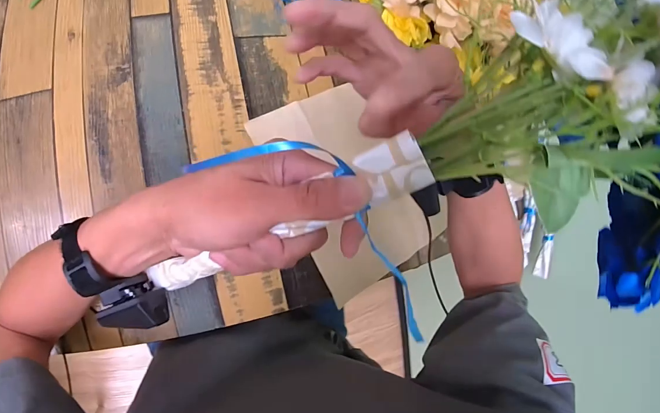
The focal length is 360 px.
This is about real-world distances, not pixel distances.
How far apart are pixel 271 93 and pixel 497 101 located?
34.7 cm

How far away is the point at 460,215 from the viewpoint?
1.095 ft

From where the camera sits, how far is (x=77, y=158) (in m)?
0.338

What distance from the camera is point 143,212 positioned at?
0.198 meters

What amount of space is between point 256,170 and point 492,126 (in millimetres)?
126

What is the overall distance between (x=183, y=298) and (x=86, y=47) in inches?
13.51

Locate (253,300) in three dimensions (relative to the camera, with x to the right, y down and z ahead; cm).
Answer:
(-8.9, 11.4, 41.5)

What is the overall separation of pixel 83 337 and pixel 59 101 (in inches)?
11.41

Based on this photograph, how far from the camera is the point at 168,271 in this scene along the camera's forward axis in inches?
9.75

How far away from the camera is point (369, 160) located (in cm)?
18.5

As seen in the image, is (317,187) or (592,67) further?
(317,187)

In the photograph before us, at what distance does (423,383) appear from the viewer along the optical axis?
11.31 inches

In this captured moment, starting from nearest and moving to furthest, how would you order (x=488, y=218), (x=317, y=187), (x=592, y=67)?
(x=592, y=67)
(x=317, y=187)
(x=488, y=218)

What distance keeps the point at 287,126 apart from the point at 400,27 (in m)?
0.219

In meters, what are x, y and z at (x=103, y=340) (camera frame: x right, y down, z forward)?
(-0.252, 0.163, 0.333)

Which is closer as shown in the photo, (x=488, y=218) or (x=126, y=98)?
(x=488, y=218)

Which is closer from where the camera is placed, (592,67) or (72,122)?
(592,67)

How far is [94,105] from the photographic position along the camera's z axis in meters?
0.351

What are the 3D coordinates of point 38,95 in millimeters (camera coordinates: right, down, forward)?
(-359, -131, 320)

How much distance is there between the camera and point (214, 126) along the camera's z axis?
1.352ft

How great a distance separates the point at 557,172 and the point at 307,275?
333 mm

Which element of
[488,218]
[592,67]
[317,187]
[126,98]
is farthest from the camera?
[126,98]

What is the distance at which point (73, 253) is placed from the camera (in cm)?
20.9
